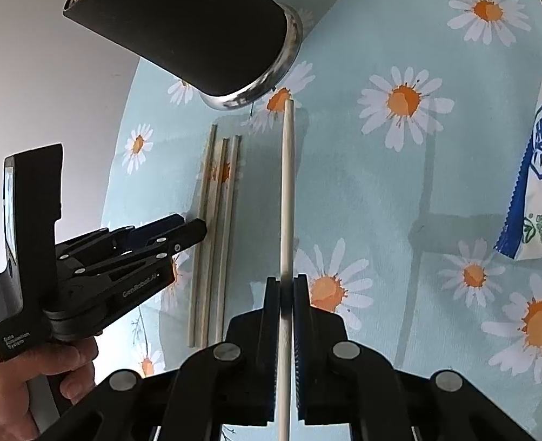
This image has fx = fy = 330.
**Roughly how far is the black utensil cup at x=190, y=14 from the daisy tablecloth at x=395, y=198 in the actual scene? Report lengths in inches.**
~7.0 inches

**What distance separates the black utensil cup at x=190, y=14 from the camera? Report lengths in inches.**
~7.2 inches

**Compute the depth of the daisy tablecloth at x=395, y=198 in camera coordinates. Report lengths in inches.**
~7.5 inches

